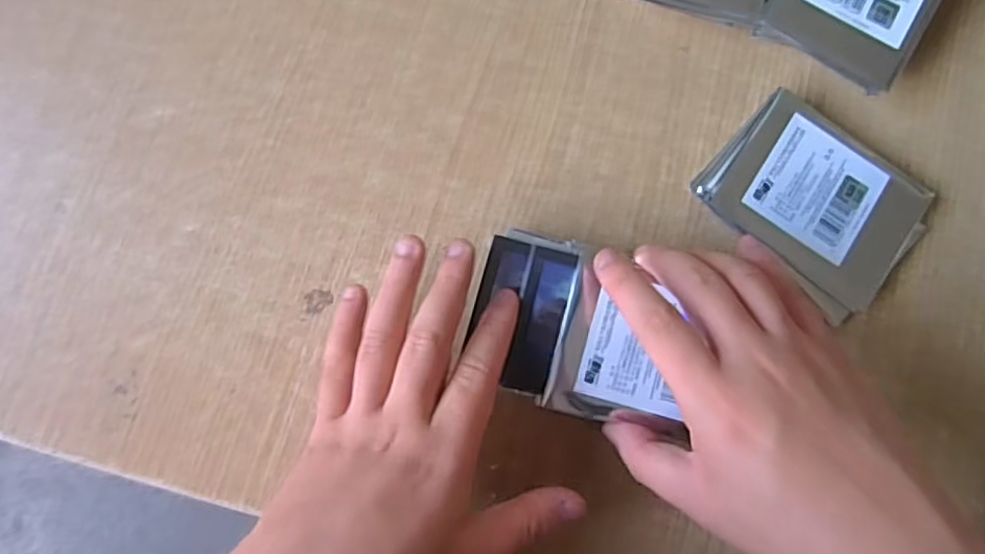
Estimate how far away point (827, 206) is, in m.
0.356
